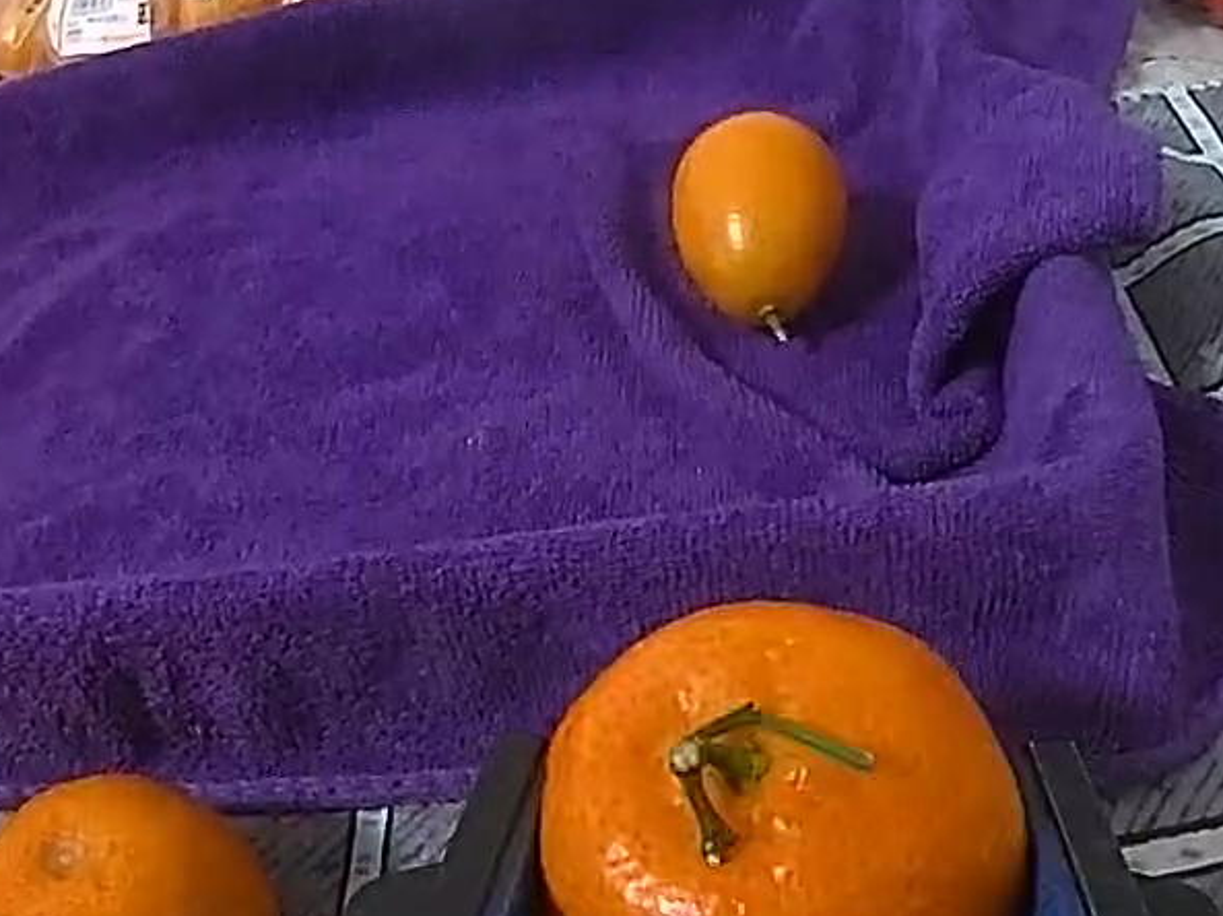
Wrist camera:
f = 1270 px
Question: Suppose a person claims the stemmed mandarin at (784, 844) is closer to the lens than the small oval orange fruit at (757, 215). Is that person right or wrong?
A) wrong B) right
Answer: B

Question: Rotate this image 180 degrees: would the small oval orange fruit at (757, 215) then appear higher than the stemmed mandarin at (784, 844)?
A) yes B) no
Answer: B

